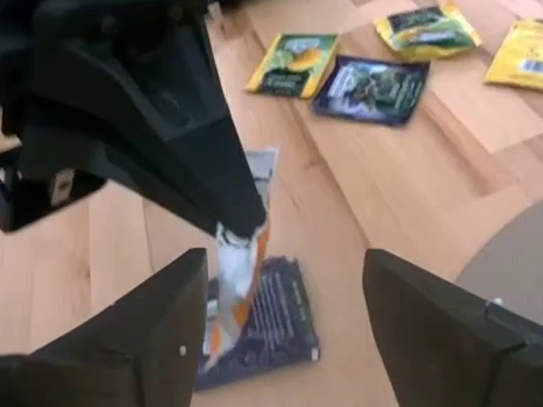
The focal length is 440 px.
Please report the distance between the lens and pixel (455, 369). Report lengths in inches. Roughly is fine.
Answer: 3 inches.
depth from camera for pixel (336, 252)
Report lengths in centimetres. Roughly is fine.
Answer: 27 centimetres.
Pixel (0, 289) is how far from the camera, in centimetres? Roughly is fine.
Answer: 32 centimetres.
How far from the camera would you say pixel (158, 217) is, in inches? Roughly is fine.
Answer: 13 inches.
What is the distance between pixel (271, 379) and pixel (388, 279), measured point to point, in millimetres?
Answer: 165 millimetres.
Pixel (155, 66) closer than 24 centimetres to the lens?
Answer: Yes.
